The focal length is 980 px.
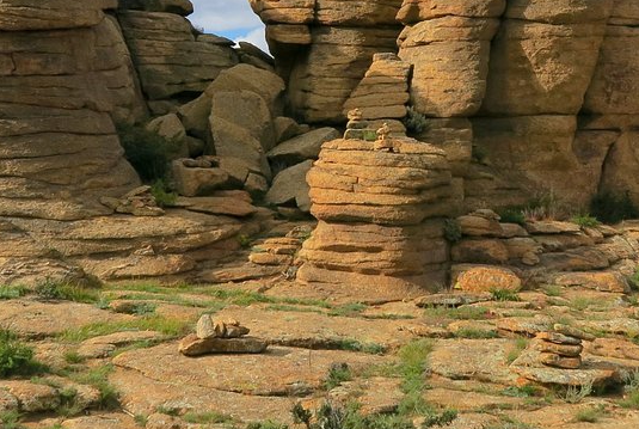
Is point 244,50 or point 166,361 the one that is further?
point 244,50

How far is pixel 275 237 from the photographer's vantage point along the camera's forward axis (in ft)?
75.1

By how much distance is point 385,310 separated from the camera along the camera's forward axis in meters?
19.7

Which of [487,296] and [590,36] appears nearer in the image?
[487,296]

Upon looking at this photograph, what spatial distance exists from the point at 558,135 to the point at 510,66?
2.30 m

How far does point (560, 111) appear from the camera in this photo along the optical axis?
2585cm

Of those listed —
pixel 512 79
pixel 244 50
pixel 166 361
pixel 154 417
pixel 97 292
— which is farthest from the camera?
pixel 244 50

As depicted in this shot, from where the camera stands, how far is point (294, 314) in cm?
1877

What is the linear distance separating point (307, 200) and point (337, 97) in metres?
5.00

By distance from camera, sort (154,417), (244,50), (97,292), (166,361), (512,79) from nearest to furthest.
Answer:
(154,417) < (166,361) < (97,292) < (512,79) < (244,50)

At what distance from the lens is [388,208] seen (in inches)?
812

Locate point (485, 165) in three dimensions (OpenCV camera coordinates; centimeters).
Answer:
(434, -128, 2544)

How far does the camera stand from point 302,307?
19666 millimetres

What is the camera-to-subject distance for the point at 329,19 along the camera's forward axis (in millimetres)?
27747

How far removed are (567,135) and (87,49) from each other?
499 inches

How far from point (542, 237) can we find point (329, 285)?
592 cm

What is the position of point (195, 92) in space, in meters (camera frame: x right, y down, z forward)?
(-3.72, -3.67, 29.40)

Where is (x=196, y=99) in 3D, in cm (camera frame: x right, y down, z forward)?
(-357, -335, 2849)

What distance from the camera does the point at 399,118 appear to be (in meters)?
24.7

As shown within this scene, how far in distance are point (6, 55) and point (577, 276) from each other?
13620mm

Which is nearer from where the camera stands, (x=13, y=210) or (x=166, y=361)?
(x=166, y=361)

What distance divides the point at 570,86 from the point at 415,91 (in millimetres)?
4196

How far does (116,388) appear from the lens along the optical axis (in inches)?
560
